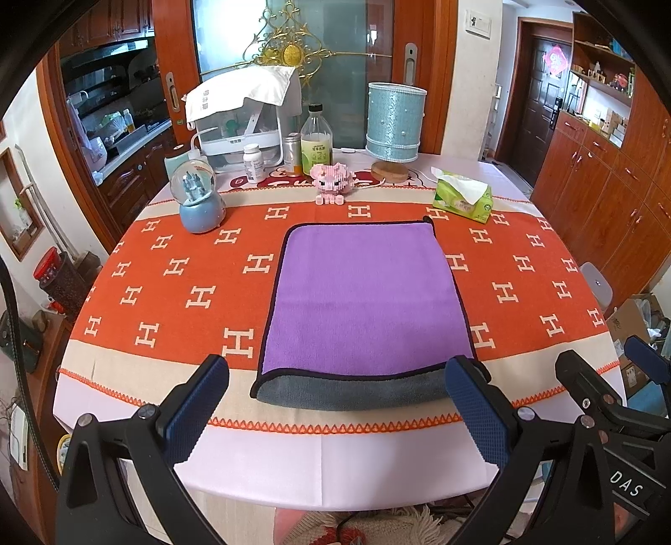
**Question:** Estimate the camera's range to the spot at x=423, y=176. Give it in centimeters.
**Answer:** 64.1 cm or so.

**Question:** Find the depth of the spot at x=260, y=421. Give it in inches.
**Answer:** Its depth is about 10.6 in.

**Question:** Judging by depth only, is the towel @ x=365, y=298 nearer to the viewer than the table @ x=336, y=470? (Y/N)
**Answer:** N

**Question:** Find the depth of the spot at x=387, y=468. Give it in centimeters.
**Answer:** I'd say 23.4 cm.

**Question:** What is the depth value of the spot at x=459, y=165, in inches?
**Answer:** Roughly 28.1 in.

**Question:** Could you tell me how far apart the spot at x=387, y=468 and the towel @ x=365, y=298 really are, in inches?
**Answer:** Best guess: 9.4 in.

